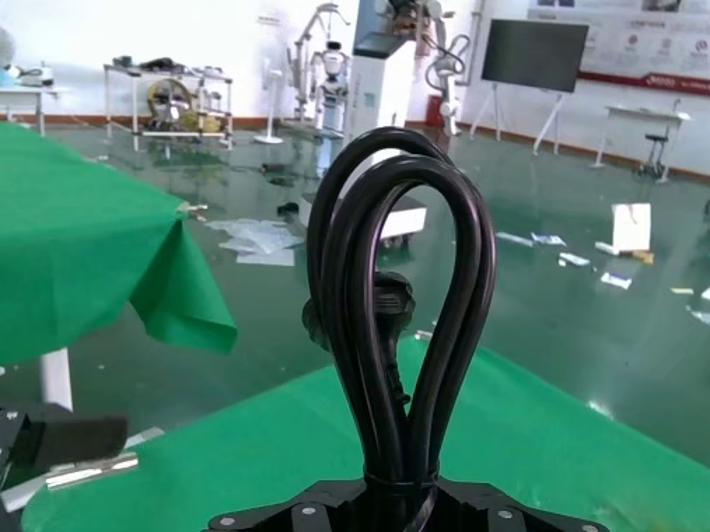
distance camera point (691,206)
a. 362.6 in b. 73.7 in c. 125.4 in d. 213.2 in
d
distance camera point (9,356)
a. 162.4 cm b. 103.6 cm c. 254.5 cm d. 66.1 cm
b
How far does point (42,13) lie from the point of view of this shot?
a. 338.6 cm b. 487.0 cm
b
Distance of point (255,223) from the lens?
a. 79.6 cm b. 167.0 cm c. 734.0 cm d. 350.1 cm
d
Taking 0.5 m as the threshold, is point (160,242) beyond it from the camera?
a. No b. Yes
b
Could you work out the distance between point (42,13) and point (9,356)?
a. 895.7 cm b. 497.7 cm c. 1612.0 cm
b
